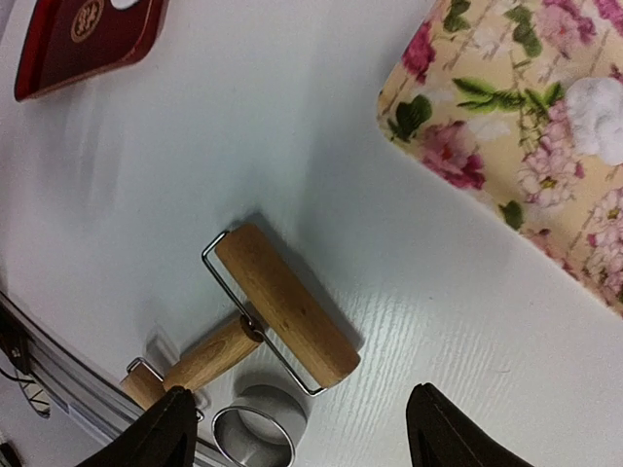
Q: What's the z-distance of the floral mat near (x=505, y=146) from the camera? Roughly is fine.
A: The depth is 0.16m.
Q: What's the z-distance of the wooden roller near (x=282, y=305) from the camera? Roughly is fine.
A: The depth is 0.18m.
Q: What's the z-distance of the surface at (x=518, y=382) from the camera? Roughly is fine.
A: The depth is 0.17m.
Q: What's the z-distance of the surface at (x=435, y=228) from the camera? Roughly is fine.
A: The depth is 0.18m.
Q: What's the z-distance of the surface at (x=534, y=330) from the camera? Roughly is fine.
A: The depth is 0.16m.
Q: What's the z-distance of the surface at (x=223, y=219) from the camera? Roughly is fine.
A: The depth is 0.22m.
